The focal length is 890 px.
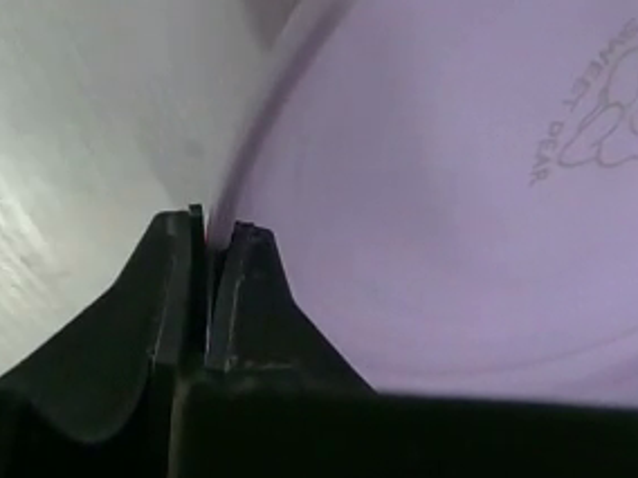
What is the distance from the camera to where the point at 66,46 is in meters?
0.187

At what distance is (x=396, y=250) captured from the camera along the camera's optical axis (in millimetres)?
183

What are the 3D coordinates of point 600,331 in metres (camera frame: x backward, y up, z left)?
(-0.229, -0.022, -0.070)

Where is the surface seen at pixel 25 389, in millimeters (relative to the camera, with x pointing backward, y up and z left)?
(-78, -13, 26)

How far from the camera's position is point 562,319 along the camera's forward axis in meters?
0.222

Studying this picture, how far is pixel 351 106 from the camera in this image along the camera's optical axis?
146 mm

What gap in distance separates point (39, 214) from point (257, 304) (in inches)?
5.06

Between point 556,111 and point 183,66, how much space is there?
0.083m

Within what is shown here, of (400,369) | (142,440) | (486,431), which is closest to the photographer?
(486,431)

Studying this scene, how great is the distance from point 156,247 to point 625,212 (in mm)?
118

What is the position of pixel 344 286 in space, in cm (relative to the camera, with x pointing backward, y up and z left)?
(-18.2, -0.9, -0.5)

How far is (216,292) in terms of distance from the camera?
11.2 cm

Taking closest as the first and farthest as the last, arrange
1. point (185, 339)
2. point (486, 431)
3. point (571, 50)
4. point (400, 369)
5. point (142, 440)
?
point (486, 431)
point (142, 440)
point (185, 339)
point (571, 50)
point (400, 369)

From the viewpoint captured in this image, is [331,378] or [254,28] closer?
[331,378]

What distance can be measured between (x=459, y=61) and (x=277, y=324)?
0.231 ft

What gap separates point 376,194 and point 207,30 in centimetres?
6.0

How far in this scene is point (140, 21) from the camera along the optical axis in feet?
0.619

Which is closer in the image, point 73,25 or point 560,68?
point 560,68

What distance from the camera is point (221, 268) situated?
4.83 inches

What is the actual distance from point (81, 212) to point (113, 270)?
0.024 m

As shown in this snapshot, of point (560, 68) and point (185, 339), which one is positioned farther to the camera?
point (560, 68)

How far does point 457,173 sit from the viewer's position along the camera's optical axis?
0.569 ft

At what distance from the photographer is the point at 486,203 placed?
18.4 centimetres
